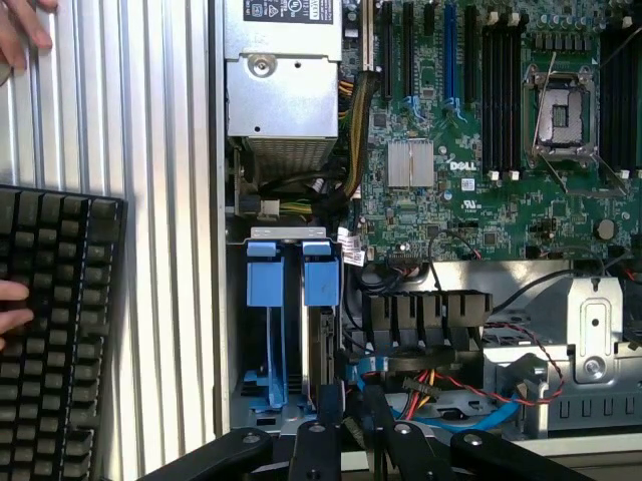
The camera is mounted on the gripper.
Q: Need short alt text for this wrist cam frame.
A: Open Dell computer beside a keyboard, gripper at the bottom
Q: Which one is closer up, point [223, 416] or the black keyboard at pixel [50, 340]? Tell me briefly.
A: Should be point [223, 416].
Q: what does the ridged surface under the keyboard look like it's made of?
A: It looks like bare, silvery metal.
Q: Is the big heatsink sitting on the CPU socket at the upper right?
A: No, the socket area is uncovered.
